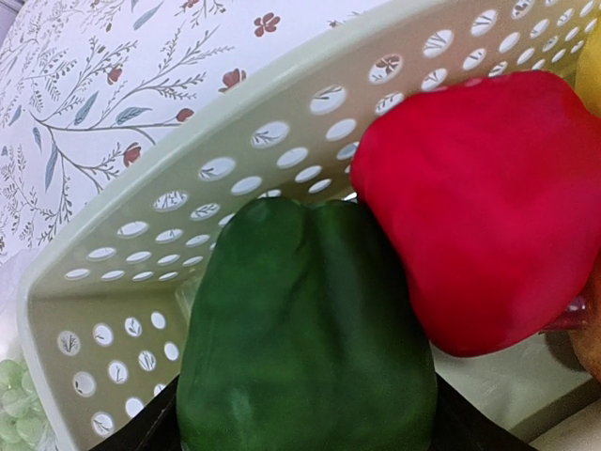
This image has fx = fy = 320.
Input: does pixel (x=536, y=46) sit closer to the lens than pixel (x=124, y=23) does
Output: yes
Input: does pixel (x=516, y=390) sit closer to the lens than the green pepper seen at (x=310, y=329) does
Output: no
Input: what depth is the red pepper seen at (x=479, y=207) at
I need it in centimetres. Number only.
Output: 5.8
Input: How much depth separates pixel (x=146, y=402) from pixel (x=91, y=119) in centimetres? Number only.
Output: 9.0
